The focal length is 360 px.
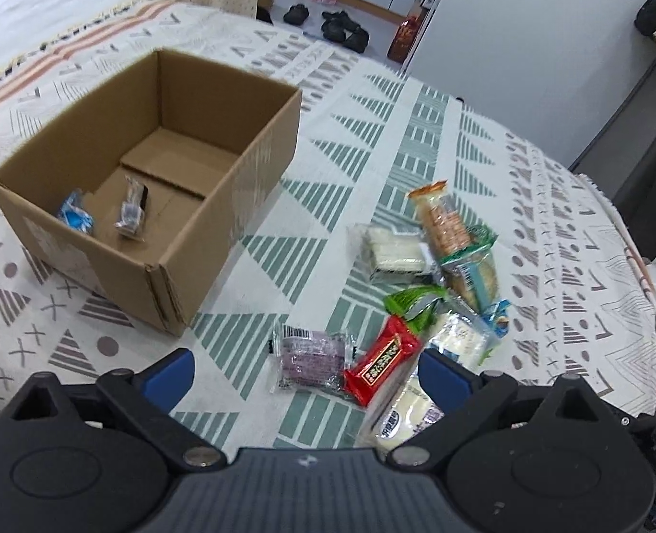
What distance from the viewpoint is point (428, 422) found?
0.219m

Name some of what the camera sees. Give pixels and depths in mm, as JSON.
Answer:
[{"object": "cardboard box", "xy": [152, 172], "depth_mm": 280}, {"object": "bed", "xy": [406, 139], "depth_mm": 452}]

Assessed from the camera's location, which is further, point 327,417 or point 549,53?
point 549,53

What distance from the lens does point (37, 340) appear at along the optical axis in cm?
19.3

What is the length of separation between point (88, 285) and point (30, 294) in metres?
0.079

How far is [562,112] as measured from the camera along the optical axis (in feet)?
4.022

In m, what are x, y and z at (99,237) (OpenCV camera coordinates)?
(-0.181, -0.023, 0.241)

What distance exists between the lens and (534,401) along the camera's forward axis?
8.1 centimetres

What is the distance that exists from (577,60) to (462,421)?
165.5 centimetres

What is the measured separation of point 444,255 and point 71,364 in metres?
0.316

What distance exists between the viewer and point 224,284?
0.849 ft

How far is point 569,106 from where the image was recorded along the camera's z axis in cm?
118.8

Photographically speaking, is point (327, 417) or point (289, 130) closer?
point (327, 417)

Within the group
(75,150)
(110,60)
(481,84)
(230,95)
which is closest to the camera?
(75,150)

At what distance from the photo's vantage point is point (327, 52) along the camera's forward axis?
550mm

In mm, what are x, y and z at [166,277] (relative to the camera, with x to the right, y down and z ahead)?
(-76, 5, 157)

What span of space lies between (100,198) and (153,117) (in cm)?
10.2

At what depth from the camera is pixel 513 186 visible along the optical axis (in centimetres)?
46.7
